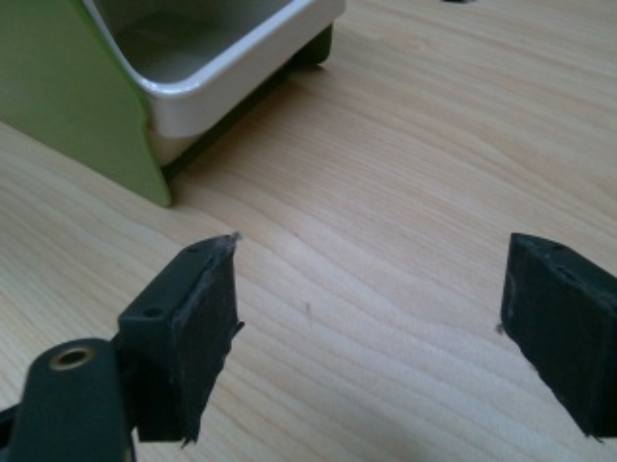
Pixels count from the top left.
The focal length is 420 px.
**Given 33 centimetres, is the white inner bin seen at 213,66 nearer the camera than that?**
Yep.

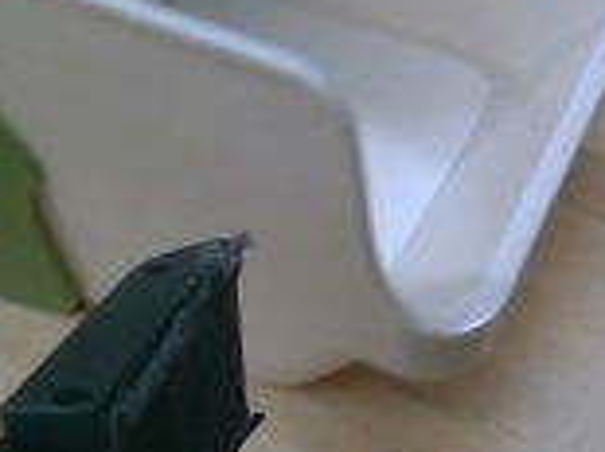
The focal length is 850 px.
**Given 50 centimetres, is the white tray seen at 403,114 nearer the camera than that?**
Yep.

